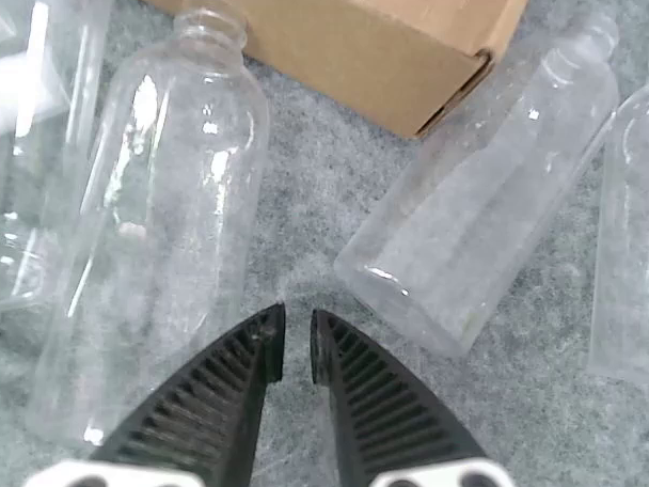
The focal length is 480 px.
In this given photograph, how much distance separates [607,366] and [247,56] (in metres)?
0.155

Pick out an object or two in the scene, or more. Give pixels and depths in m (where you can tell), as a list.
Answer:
- slimmer clear bottle (486, 213)
- cardboard box (358, 42): 0.125 m
- rounded clear bottle (164, 202)

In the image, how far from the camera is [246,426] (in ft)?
0.311

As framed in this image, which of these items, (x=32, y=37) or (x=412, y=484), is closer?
(x=412, y=484)

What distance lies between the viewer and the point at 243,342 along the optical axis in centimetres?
11.5

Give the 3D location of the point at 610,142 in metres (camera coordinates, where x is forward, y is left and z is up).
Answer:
(0.168, -0.100, 0.035)

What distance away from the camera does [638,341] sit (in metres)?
0.159

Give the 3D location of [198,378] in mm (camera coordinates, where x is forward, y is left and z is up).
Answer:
(103, 27, -29)

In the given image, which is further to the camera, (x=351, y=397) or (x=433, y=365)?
(x=433, y=365)

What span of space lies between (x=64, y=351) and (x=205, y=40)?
9.5 centimetres

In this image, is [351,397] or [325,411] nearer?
[351,397]

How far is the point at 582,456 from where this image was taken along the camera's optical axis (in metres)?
0.150

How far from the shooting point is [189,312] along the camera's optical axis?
141mm

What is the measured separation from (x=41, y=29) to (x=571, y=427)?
20.6 centimetres

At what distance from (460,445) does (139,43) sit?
14.4 centimetres

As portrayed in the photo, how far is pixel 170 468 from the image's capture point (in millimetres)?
81

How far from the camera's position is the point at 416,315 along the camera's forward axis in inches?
5.84

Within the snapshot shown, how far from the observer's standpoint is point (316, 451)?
0.139m
